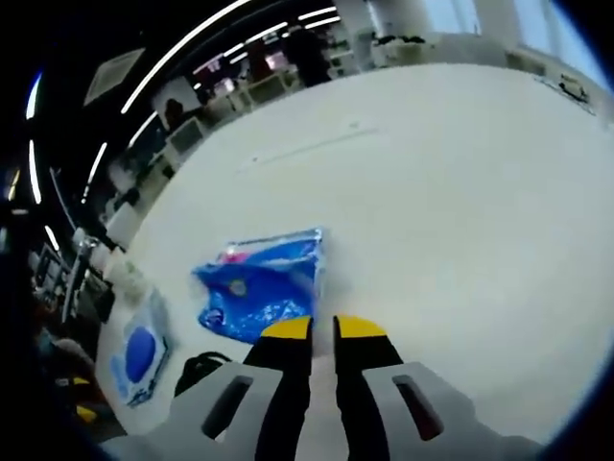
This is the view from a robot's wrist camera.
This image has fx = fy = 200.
Input: distance from camera to the surface at (156,286), in centimeters? No need to be exact. Tell me briefly.
Output: That's 25 centimeters.
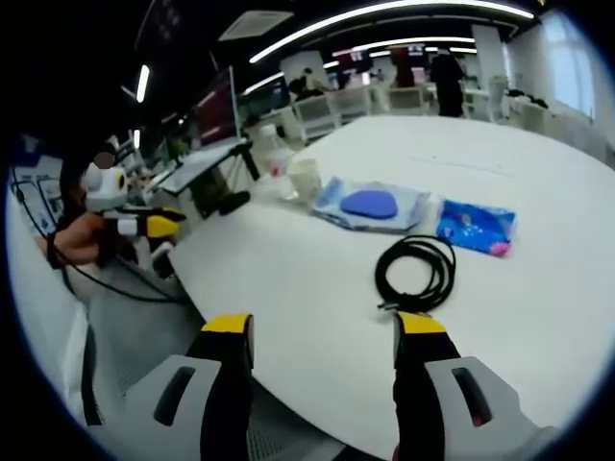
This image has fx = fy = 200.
Input: distance from camera to the surface at (382,317), in centimeters? No need to be exact. Tell me briefly.
Output: That's 20 centimeters.
